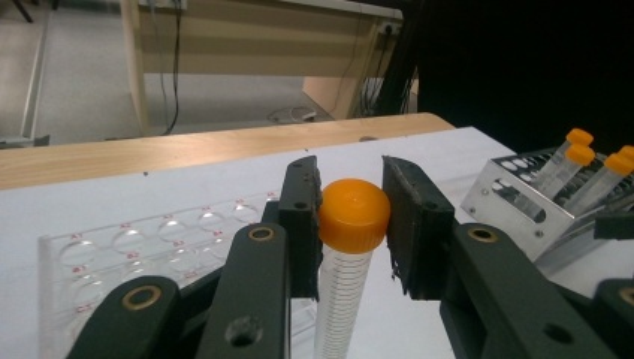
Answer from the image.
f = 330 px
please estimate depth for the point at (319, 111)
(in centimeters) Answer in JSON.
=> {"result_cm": 222}
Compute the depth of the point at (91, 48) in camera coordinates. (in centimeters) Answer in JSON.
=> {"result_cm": 230}
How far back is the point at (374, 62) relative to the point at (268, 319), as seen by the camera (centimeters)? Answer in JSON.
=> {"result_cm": 179}
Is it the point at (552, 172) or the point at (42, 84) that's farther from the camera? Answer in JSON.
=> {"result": "point at (42, 84)"}
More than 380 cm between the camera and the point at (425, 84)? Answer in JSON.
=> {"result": false}
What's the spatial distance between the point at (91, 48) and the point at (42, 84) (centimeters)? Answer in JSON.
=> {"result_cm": 69}
